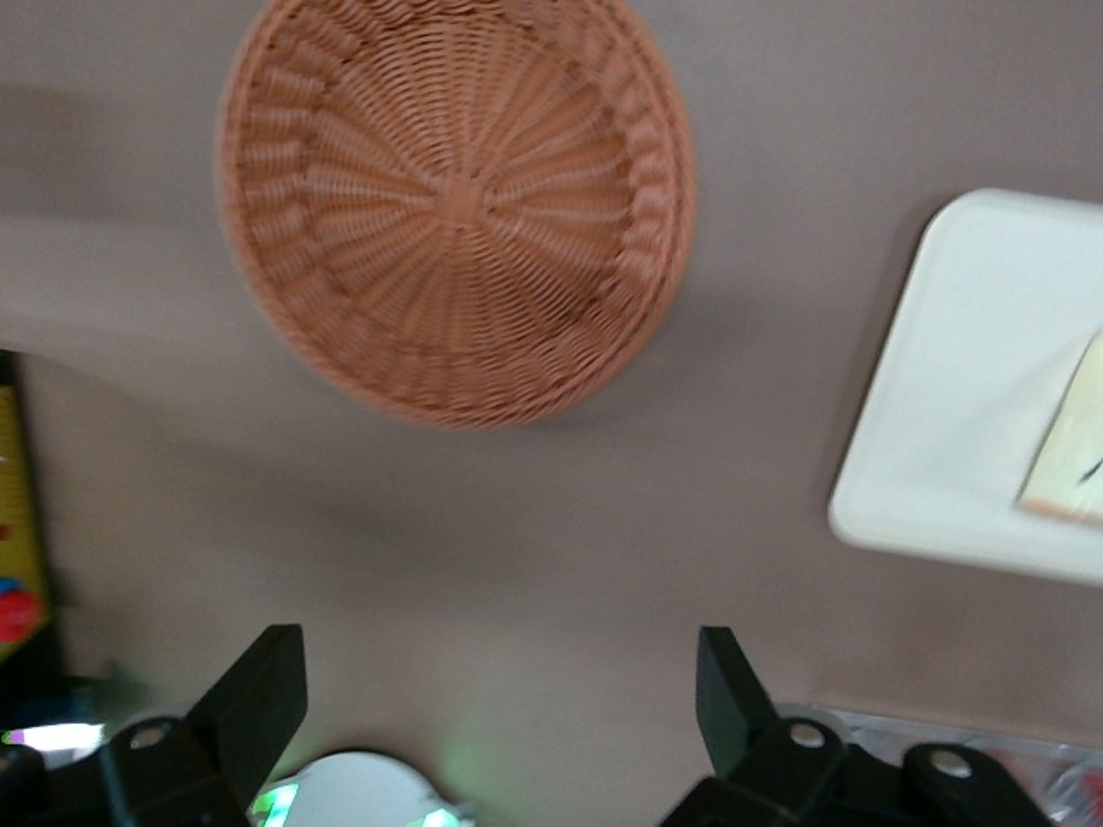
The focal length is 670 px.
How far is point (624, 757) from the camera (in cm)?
64.0
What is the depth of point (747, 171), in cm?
43.6
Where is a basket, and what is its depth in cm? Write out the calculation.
Position in the image: (457, 207)
Endpoints: (223, 214), (693, 214)
Apparent size = 693 - 223 = 470 px
Actual size ≈ 29.2 cm
Distance from the camera = focal length × actual size / apparent size = 670 × 29.2 / 470 = 41.6 cm
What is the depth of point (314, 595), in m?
0.59
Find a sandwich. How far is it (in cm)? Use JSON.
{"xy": [1072, 457], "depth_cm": 48.4}
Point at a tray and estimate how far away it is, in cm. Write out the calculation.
Position in the image: (965, 397)
Endpoints: (963, 562), (1024, 195)
Apparent size = √((1024 - 963)² + (562 - 195)²) = 372 px
Actual size ≈ 27.8 cm
Distance from the camera = focal length × actual size / apparent size = 670 × 27.8 / 372 = 50.1 cm
